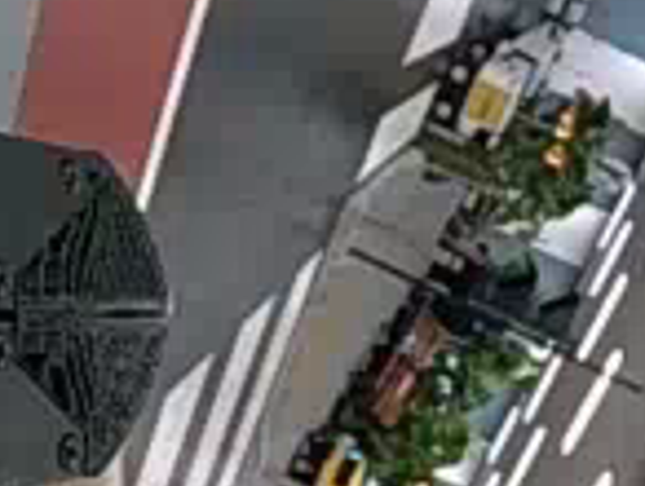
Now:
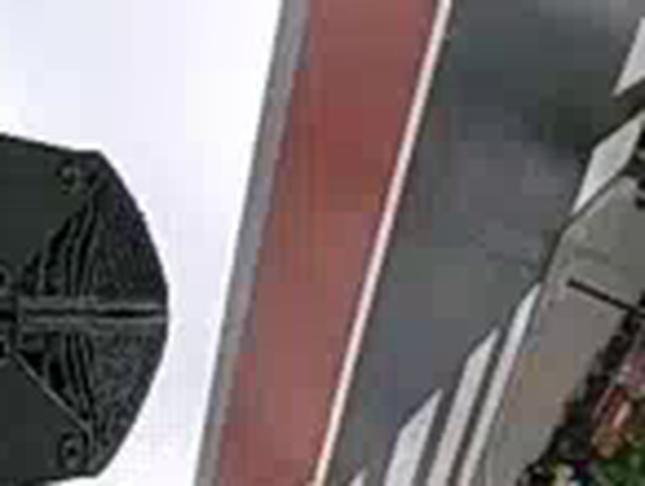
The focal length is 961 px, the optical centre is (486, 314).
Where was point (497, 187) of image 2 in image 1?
[274, 150]
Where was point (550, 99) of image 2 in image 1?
[336, 64]
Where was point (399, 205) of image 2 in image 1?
[164, 161]
